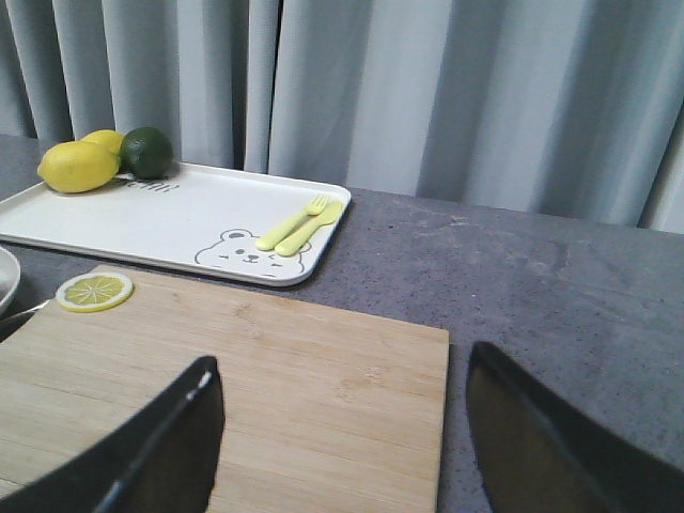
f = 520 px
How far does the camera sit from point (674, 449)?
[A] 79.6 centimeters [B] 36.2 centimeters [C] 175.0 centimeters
[B] 36.2 centimeters
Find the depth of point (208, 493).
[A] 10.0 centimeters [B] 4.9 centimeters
[A] 10.0 centimeters
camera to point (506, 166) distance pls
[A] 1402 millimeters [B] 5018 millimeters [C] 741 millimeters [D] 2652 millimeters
[C] 741 millimeters
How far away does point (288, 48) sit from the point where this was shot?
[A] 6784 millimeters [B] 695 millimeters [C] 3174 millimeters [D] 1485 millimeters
[B] 695 millimeters
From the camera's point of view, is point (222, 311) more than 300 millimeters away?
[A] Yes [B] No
[A] Yes
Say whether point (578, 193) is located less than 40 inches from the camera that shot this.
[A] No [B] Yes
[B] Yes
